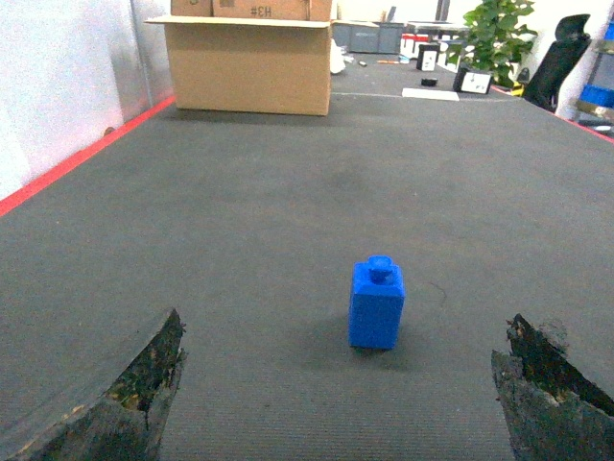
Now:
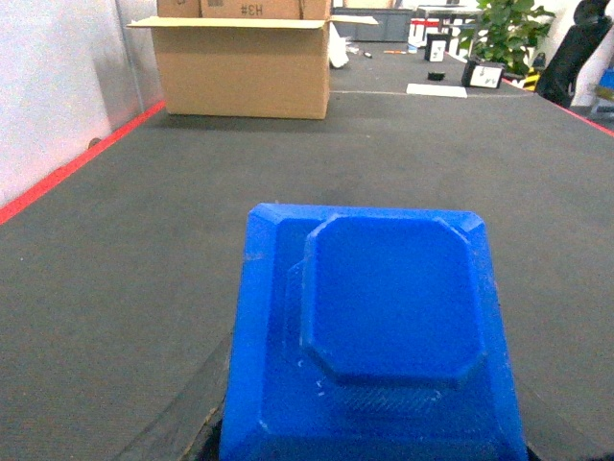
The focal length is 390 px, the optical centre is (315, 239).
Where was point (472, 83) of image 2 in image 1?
[463, 88]
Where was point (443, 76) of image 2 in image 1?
[436, 82]
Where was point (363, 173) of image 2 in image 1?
[368, 159]
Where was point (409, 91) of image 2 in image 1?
[404, 94]
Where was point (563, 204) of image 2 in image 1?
[553, 186]
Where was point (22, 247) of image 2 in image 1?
[55, 213]
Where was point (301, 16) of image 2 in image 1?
[307, 18]
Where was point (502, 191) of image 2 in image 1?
[497, 175]
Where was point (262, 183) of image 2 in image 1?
[275, 166]
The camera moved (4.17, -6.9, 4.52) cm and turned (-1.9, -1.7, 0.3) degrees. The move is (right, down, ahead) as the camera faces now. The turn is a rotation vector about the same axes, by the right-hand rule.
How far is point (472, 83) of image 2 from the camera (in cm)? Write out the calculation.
Match in image 1: (463, 88)
Lens distortion: small
With the camera's turn undone = (463, 88) rotated by (1.9, 1.7, -0.3) degrees = (478, 70)
Disparity in y = 70 - 83 = -13 px
Pixels from centre = 70 - 239 = -169 px
Depth = (focal length * move down - pixels from centre * move ahead) / disparity = (390 * (-6.9) - (-169) * 4.52) / (-13) = (-2691 - (-763.88)) / (-13) = -1927.12 / (-13) = 148.2 cm
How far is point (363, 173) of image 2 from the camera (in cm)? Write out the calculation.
Match in image 1: (368, 159)
Lens distortion: small
With the camera's turn undone = (368, 159) rotated by (1.9, 1.7, -0.3) degrees = (380, 145)
Disparity in y = 145 - 173 = -28 px
Pixels from centre = 145 - 239 = -94 px
Depth = (focal length * move down - pixels from centre * move ahead) / disparity = (390 * (-6.9) - (-94) * 4.52) / (-28) = (-2691 - (-424.88)) / (-28) = -2266.12 / (-28) = 80.9 cm
